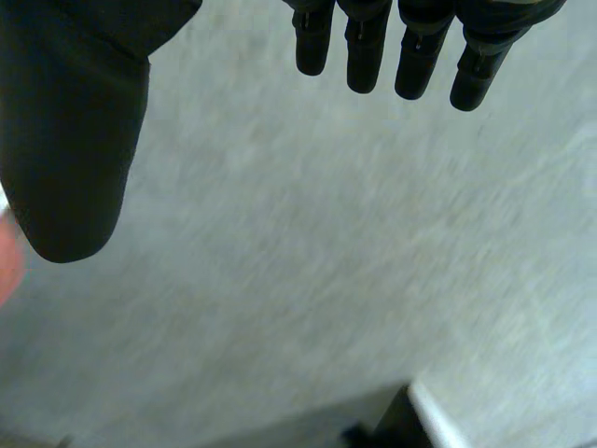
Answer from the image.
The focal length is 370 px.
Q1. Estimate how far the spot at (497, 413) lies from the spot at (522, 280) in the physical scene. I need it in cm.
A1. 63.7 cm

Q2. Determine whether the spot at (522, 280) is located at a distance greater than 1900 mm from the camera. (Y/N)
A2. N

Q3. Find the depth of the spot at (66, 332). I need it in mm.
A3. 717 mm

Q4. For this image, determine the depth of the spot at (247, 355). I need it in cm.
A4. 84.6 cm

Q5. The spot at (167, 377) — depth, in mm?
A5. 840 mm

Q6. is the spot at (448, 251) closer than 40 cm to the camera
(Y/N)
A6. N

